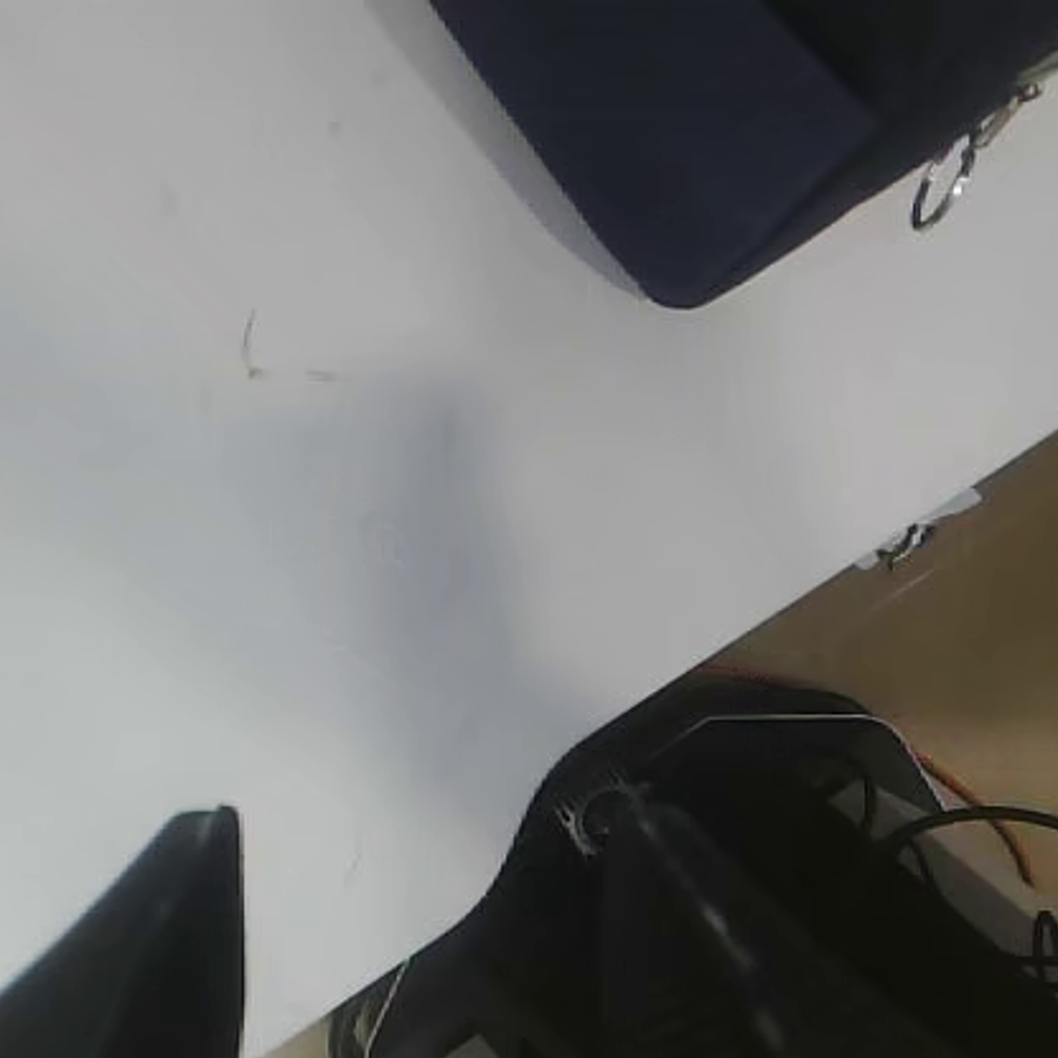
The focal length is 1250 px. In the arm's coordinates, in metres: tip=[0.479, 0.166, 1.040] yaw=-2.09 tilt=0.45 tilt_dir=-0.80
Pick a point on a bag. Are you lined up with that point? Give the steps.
Bag: pixel (713, 133)
Where the gripper would land: (304, 731)
Offset right in the picture ≈ 0.095 m
Offset up in the picture ≈ 0.152 m
Picture right, in the arm's axes = (cos(yaw), sin(yaw)) = (cos(-2.09), sin(-2.09)) = (-0.496, -0.868)
Picture up, in the arm's axes = (-sin(yaw), cos(yaw)) = (0.868, -0.496)
Move = offset right × picture right + offset up × picture up = 0.095 × (-0.496, -0.868) + 0.152 × (0.868, -0.496) = (0.085, -0.158) m
New position = tip + move = (0.479, 0.166) + (0.085, -0.158) = (0.564, 0.008) m
Length of the move = √(0.085² + (-0.158)²) = 0.179 m
Lined up (within 0.02 m)? 0.179 ≥ 0.02, so no
